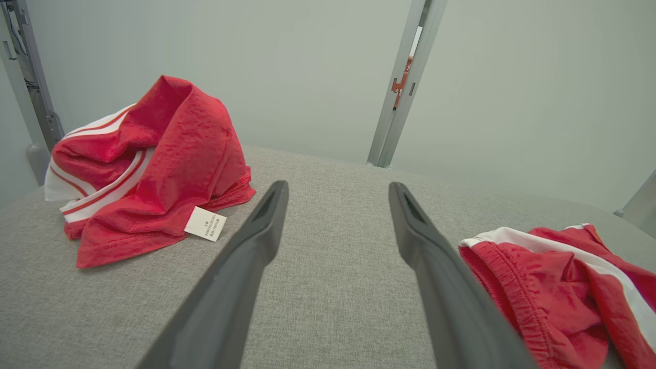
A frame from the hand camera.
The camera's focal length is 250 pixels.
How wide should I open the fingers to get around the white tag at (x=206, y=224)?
Approx. 32mm

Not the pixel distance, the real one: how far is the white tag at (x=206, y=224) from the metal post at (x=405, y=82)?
Approx. 619mm

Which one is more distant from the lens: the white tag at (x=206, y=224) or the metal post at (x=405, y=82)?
The metal post

